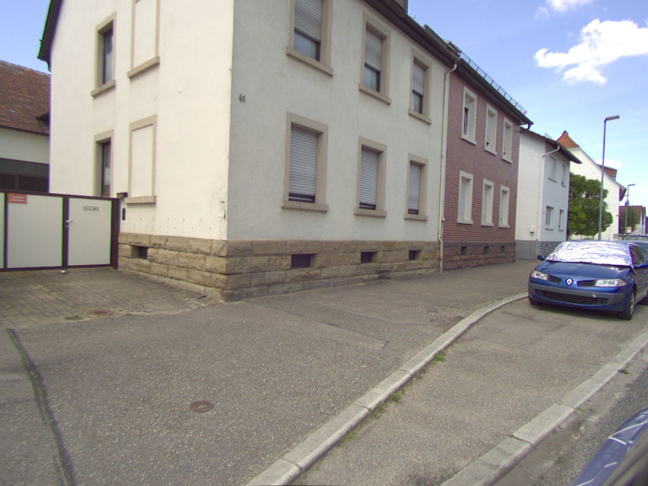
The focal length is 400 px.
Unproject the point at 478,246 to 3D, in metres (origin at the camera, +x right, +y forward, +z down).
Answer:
(6.09, 16.39, 0.15)

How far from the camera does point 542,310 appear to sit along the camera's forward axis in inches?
325

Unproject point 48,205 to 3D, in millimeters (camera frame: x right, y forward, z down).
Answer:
(-6067, 8486, -799)

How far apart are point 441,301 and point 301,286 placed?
2814mm

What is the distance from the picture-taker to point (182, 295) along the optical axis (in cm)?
733

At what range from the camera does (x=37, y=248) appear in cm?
836

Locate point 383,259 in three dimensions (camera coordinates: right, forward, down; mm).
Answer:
(1589, 10944, 431)

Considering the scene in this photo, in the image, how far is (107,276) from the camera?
8.77 meters

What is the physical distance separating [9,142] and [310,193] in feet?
68.0

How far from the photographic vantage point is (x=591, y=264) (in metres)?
8.35

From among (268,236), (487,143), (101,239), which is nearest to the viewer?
(268,236)

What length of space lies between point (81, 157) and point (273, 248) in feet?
24.6

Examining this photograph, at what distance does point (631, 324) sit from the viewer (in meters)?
7.43

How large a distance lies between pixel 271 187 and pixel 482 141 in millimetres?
11665

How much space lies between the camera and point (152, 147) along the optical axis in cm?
863

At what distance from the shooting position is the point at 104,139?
10461 mm

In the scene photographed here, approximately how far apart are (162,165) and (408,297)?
19.0 ft

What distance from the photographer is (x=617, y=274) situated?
7761mm

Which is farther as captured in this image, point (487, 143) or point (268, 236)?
point (487, 143)

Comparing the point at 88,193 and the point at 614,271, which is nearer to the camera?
the point at 614,271

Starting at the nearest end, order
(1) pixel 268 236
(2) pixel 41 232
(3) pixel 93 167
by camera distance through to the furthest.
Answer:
(1) pixel 268 236, (2) pixel 41 232, (3) pixel 93 167

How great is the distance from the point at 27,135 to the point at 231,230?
69.5 feet

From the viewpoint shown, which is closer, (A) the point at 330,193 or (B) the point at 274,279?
(B) the point at 274,279
